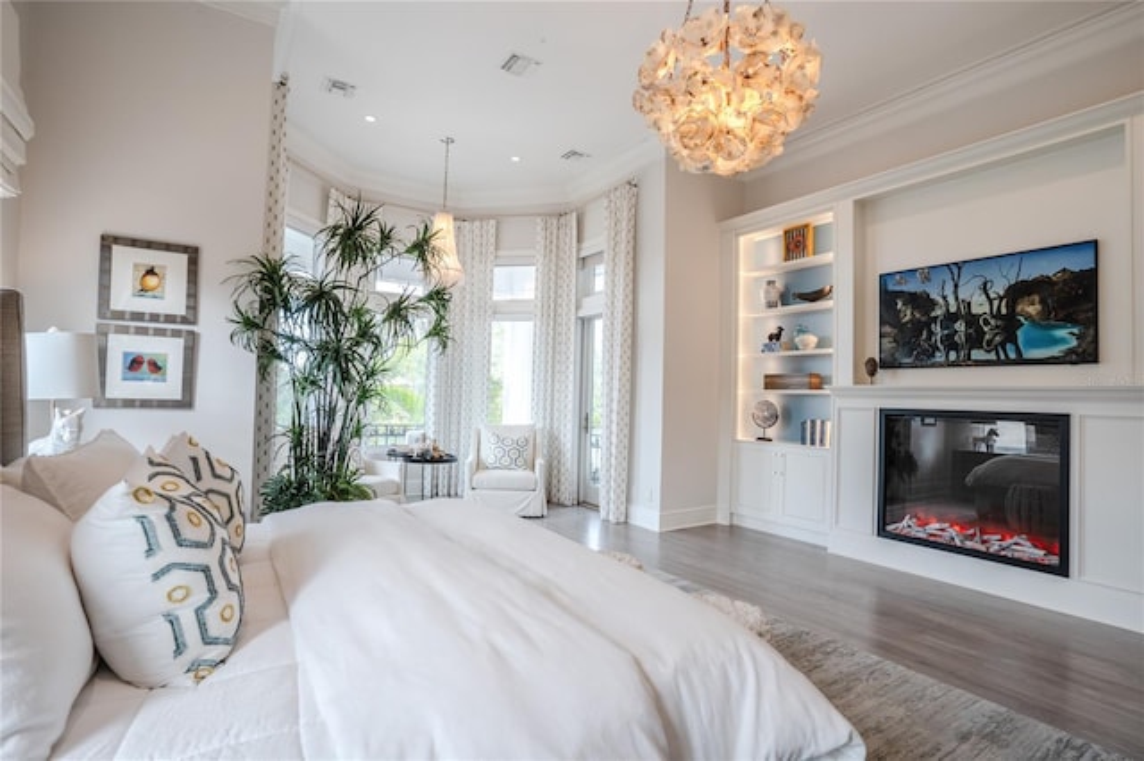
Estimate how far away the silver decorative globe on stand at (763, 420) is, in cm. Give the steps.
Endpoints: (765, 398), (765, 441)
True size ≈ 39.6 cm
Size in the image = 441 - 398 = 43 px
Focal length ≈ 560 px
Distance = focal length · true size / size in the image = 560 · 39.6 / 43 = 515.7 cm
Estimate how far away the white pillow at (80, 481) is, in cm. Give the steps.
Endpoints: (39, 499), (112, 430)
True size ≈ 26.5 cm
Size in the image = √((112 - 39)² + (499 - 430)²) = 100 px
Distance = focal length · true size / size in the image = 560 · 26.5 / 100 = 148.4 cm
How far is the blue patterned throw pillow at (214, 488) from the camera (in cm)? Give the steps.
Endpoints: (166, 442), (244, 543)
True size ≈ 40.8 cm
Size in the image = √((244 - 166)² + (543 - 442)²) = 128 px
Distance = focal length · true size / size in the image = 560 · 40.8 / 128 = 178.5 cm
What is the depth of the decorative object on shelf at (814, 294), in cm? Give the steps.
Endpoints: (792, 298), (833, 290)
True size ≈ 36.4 cm
Size in the image = √((833 - 792)² + (298 - 290)²) = 42 px
Distance = focal length · true size / size in the image = 560 · 36.4 / 42 = 485.3 cm
